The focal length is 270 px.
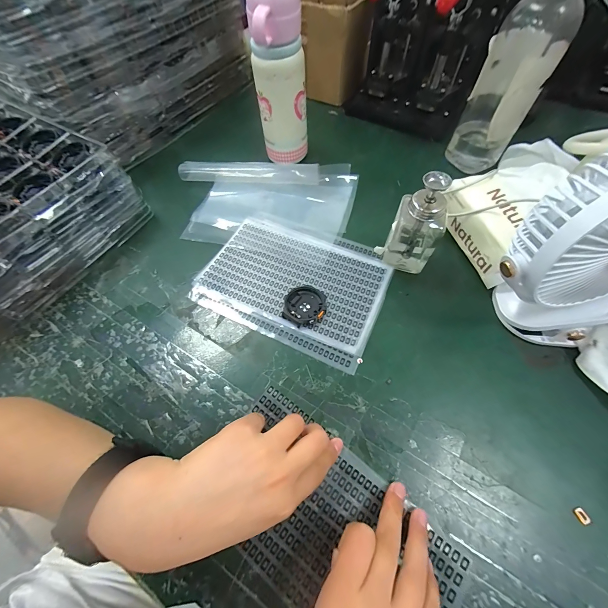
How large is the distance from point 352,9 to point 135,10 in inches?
13.80

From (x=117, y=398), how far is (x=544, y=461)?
429 mm

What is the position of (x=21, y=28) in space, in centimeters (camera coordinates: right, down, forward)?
(-35.1, -34.2, 34.0)

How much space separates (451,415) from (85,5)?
702 mm

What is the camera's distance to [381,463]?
25.8 cm

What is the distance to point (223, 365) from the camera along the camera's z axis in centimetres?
31.2

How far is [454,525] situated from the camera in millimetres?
233

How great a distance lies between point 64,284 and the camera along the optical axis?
36.7 centimetres

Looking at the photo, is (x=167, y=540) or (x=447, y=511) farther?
(x=447, y=511)

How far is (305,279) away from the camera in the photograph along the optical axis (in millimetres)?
361

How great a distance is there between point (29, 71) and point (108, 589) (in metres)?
0.69

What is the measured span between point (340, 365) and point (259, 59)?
0.41 metres

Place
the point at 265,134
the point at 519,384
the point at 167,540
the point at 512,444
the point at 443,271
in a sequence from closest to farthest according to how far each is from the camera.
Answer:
1. the point at 167,540
2. the point at 512,444
3. the point at 519,384
4. the point at 443,271
5. the point at 265,134

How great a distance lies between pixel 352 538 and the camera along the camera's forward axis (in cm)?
19.6

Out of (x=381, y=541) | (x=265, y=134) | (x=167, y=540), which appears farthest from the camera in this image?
(x=265, y=134)

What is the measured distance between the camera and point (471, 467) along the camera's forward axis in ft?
0.84

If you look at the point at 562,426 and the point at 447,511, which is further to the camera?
the point at 562,426

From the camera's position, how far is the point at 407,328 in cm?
32.9

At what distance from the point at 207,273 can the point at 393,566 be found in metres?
0.34

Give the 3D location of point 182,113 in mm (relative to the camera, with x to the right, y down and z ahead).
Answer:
(-243, -382, 549)

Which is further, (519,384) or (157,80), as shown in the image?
(157,80)

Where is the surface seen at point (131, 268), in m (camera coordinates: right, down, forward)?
(-0.241, -0.050, 0.383)

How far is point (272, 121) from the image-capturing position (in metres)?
0.43
